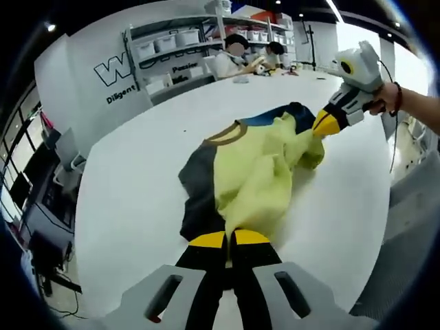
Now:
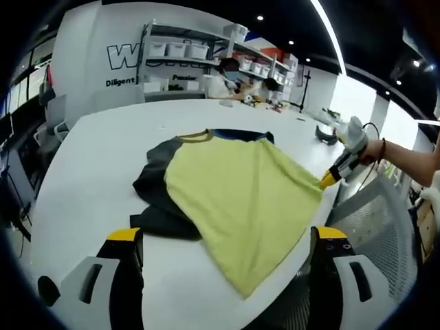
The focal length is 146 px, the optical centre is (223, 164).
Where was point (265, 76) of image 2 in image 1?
[266, 41]
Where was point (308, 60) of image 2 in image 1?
[301, 15]
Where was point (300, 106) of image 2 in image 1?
[312, 64]
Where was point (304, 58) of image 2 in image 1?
[296, 14]
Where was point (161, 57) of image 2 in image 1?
[153, 55]
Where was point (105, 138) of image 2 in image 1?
[123, 166]
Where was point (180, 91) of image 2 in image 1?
[186, 81]
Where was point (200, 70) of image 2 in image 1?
[198, 54]
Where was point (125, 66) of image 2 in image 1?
[120, 77]
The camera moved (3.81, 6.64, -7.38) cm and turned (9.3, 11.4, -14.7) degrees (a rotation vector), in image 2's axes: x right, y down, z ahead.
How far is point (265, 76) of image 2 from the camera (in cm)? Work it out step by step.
Match in image 1: (266, 41)
Lens distortion: too large to triangulate
Depth by eye ≈ 309.7 cm
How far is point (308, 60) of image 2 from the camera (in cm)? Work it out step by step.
Match in image 1: (301, 15)
Lens distortion: too large to triangulate
Depth by eye ≈ 381.1 cm
